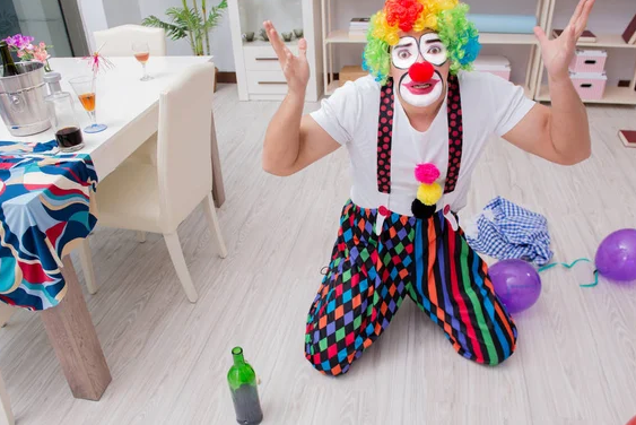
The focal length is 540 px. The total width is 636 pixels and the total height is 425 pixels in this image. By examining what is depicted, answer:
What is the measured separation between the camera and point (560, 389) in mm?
1523

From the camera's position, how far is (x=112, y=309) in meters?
1.90

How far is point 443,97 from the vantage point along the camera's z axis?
1.38 meters

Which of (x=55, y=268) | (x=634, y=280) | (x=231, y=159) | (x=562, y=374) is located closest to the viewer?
(x=55, y=268)

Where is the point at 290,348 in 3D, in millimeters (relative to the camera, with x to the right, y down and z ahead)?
(-85, 428, 1698)

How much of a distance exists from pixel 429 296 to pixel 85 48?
3420mm

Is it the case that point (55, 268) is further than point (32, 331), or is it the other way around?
point (32, 331)

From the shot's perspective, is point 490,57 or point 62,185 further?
point 490,57

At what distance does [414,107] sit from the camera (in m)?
1.36

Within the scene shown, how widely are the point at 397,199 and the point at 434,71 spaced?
0.37 meters

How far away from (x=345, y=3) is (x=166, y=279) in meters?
2.44

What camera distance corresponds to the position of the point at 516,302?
170 centimetres

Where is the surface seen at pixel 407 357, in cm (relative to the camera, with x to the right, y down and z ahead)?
(27, 44, 165)

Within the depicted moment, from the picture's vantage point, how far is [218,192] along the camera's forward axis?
246 cm

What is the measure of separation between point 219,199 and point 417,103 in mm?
1357

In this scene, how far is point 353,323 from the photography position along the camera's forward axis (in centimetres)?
156

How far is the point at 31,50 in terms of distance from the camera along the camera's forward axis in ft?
6.17

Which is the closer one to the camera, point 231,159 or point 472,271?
point 472,271

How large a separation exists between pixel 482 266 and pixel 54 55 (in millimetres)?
3392

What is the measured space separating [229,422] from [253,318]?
41cm

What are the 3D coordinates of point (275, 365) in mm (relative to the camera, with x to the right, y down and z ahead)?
(-131, 465, 1639)

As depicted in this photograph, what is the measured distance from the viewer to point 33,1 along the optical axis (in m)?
3.57

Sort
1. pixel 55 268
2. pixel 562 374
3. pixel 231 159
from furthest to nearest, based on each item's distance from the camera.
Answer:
pixel 231 159, pixel 562 374, pixel 55 268
